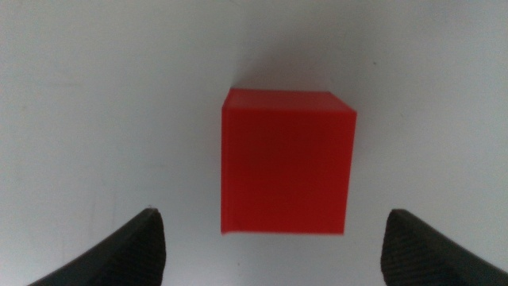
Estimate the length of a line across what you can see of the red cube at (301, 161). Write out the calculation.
Real size ≈ 5.0 cm
Opposite edges: (222, 161), (351, 162)
Apparent size = √((351 - 222)² + (162 - 161)²) = 129 px
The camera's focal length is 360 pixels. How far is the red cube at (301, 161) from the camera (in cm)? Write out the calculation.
Depth = focal length × real size / apparent size = 360 × 5.0 / 129 = 14.0 cm
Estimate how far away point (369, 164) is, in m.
0.185
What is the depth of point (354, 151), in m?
0.183
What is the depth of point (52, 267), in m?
0.200
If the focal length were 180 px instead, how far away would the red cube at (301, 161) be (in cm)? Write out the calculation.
Depth = focal length × real size / apparent size = 180 × 5.0 / 129 = 7.0 cm
